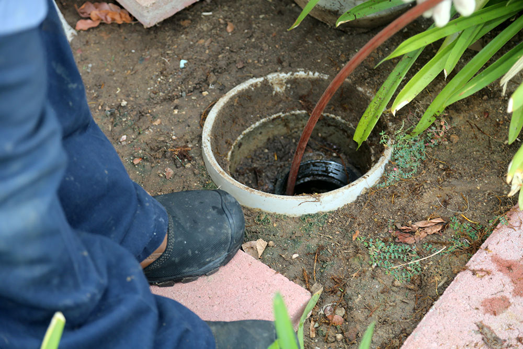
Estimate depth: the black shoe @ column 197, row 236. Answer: Relative to the camera, the black shoe @ column 197, row 236 sits at a depth of 92.0 cm.
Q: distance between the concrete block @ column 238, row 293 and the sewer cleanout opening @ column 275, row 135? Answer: The sewer cleanout opening @ column 275, row 135 lies at a distance from the concrete block @ column 238, row 293 of about 40.4 cm.
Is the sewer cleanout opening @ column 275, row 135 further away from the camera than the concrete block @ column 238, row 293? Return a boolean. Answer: true
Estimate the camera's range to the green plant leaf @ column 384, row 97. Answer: From where the picture was taken, the green plant leaf @ column 384, row 97 is about 99.6 cm away.
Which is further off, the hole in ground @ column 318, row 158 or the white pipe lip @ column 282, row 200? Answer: Between the white pipe lip @ column 282, row 200 and the hole in ground @ column 318, row 158, the one that lies farther from the camera is the hole in ground.
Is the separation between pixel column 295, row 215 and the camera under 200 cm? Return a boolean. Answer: true
